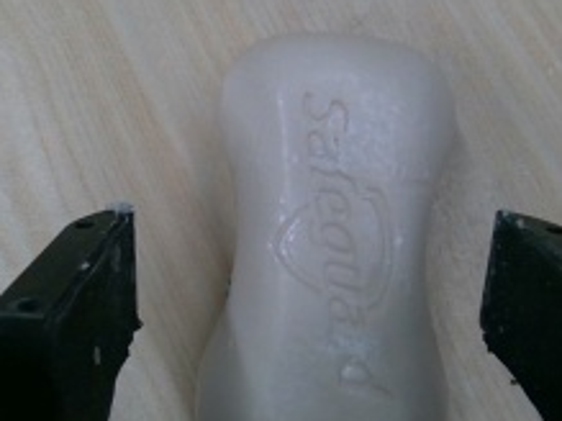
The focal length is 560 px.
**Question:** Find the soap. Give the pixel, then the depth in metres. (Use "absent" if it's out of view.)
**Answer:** x=334, y=268, 0.11 m

